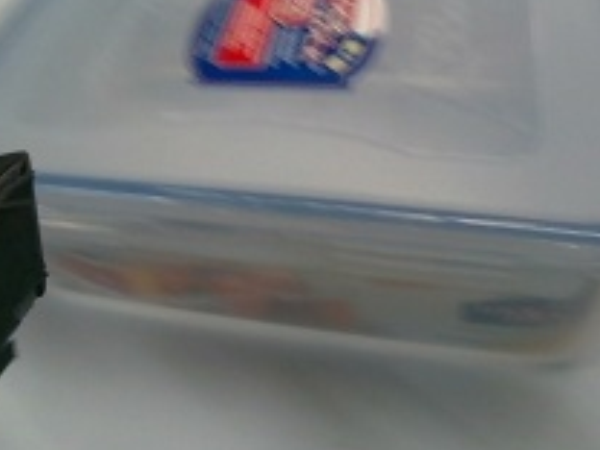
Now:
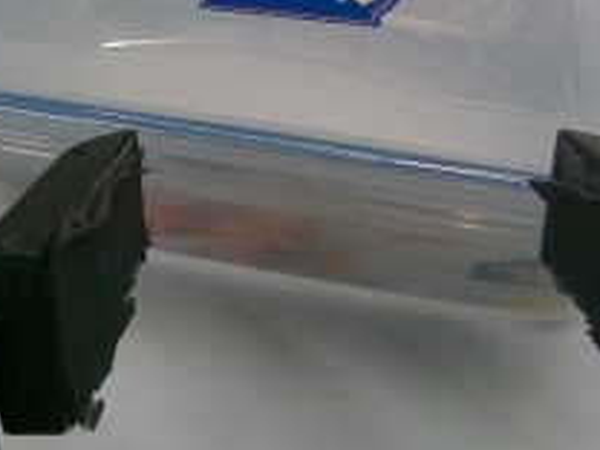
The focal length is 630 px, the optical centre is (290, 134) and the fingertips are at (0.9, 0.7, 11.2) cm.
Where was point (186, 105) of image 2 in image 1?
[180, 173]
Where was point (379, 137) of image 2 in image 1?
[350, 190]
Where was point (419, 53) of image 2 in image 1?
[389, 112]
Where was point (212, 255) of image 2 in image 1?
[223, 311]
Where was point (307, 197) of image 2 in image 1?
[286, 250]
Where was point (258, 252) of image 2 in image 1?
[261, 305]
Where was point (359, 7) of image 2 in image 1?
[332, 73]
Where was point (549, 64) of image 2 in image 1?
[509, 114]
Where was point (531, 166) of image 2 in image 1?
[492, 209]
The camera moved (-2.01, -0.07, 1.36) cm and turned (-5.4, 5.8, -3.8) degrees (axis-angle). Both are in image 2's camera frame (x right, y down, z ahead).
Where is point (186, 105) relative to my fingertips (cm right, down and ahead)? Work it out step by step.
In image 1: (180, 173)
Lens distortion: small
Corrected for the turn = (180, 173) rotated by (5.4, -5.8, 3.8) degrees = (113, 104)
Shift in x = 113 - 186 = -73 px
Pixels from centre = 113 - 290 = -177 px
Depth = (focal length × move right - pixels from centre × move ahead) / shift = (630 × (-2.01) - (-177) × 1.36) / (-73) = (-1266.3 - (-240.72)) / (-73) = -1025.58 / (-73) = 14.0 cm
Right of the camera = (x - centre x) × depth / focal length = (186 - 290) × 14.0 / 630 = -2.3 cm
Down from the camera = (y - centre y) × depth / focal length = (105 - 134) × 14.0 / 630 = -0.6 cm
From the fingertips = (right, down, depth) - fingertips = (-2.3, -0.6, 14.0) - (0.9, 0.7, 11.2) = (-3.2, -1.3, 2.8) cm
If I closed now, would that point be between the fingertips? no
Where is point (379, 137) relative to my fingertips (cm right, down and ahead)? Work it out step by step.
In image 1: (350, 190)
Lens distortion: small
Corrected for the turn = (350, 190) rotated by (5.4, -5.8, 3.8) degrees = (284, 132)
Shift in x = 284 - 379 = -95 px
Pixels from centre = 284 - 290 = -6 px
Depth = (focal length × move right - pixels from centre × move ahead) / shift = (630 × (-2.01) - (-6) × 1.36) / (-95) = (-1266.3 - (-8.16)) / (-95) = -1258.14 / (-95) = 13.2 cm
Right of the camera = (x - centre x) × depth / focal length = (379 - 290) × 13.2 / 630 = 1.9 cm
Down from the camera = (y - centre y) × depth / focal length = (137 - 134) × 13.2 / 630 = 0.1 cm
From the fingertips = (right, down, depth) - fingertips = (1.9, 0.1, 13.2) - (0.9, 0.7, 11.2) = (1.0, -0.6, 2.0) cm
If I closed now, would that point be between the fingertips? no
